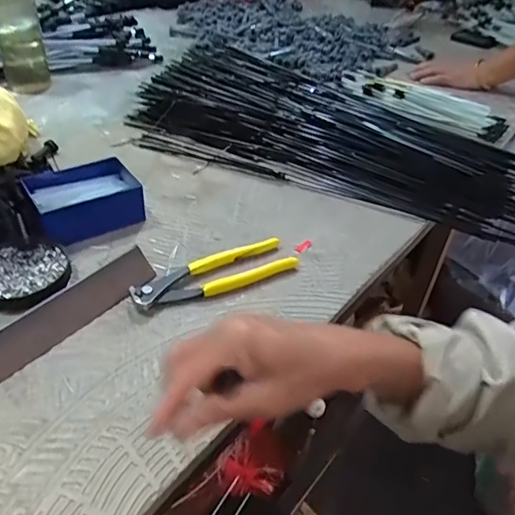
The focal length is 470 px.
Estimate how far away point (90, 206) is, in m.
0.495
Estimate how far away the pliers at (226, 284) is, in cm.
45.4
